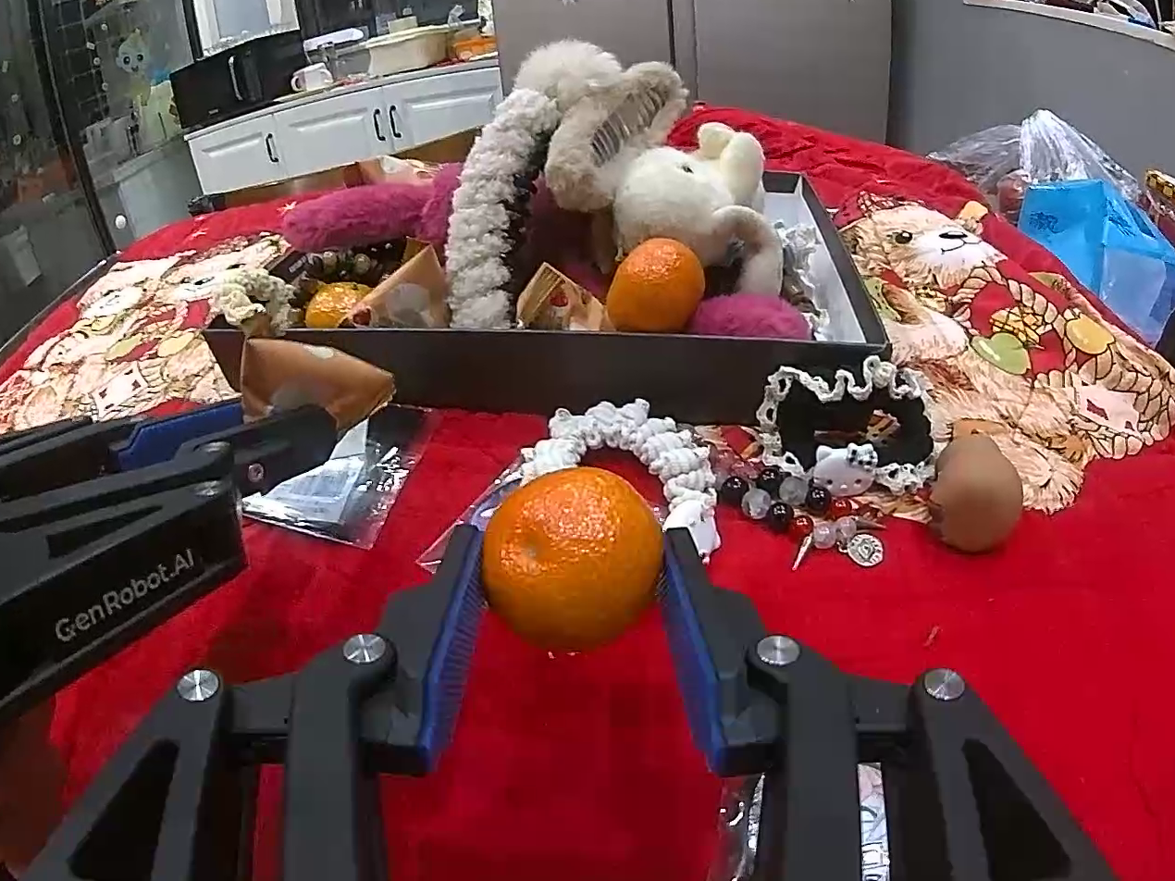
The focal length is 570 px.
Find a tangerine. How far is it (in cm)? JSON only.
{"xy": [572, 545], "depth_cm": 10.1}
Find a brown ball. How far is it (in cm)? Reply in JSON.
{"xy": [978, 487], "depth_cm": 14.2}
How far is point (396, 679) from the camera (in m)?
0.070
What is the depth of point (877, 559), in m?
0.154
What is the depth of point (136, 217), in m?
1.612
